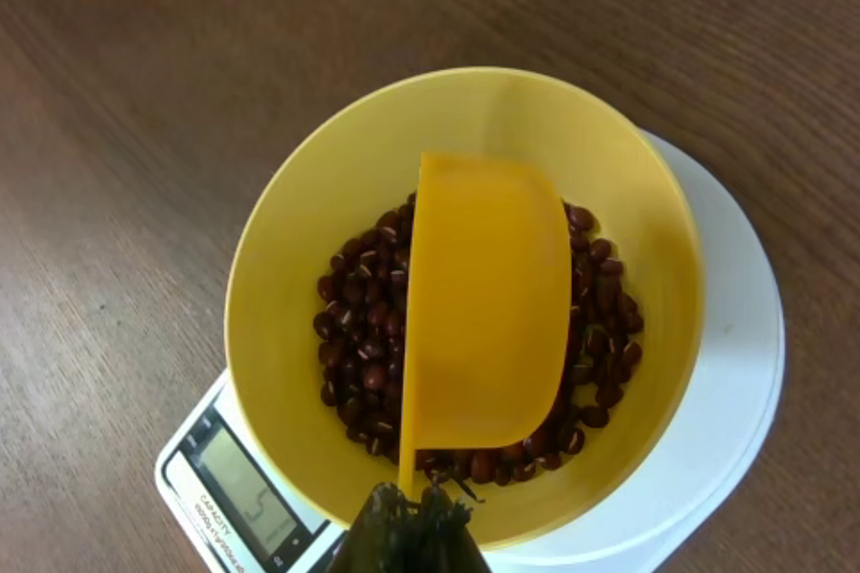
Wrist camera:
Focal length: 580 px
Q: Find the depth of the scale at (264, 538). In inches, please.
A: 8.3 inches
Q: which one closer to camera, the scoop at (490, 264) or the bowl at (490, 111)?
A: the scoop
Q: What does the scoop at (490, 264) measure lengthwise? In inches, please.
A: 2.2 inches
